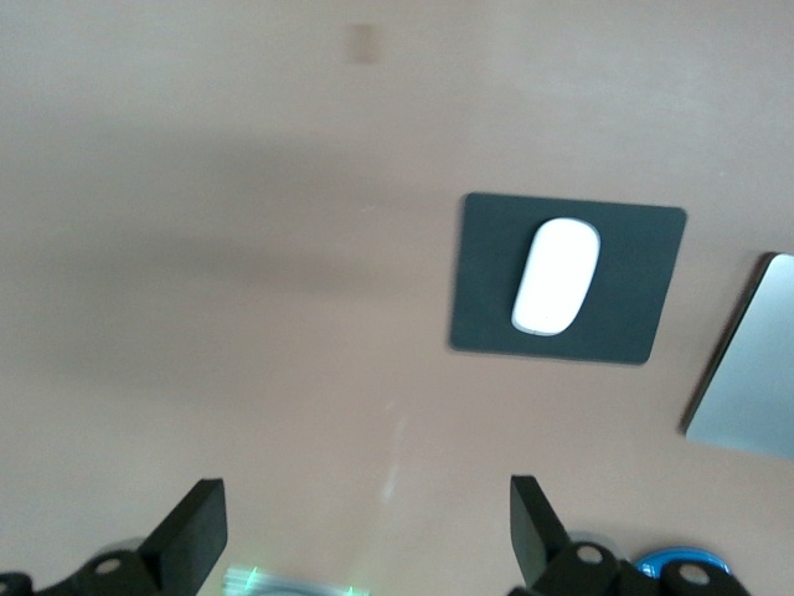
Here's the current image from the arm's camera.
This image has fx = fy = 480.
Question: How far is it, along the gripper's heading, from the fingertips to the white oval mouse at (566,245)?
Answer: Still 281 millimetres.

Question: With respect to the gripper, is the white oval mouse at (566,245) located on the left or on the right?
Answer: Should be right.

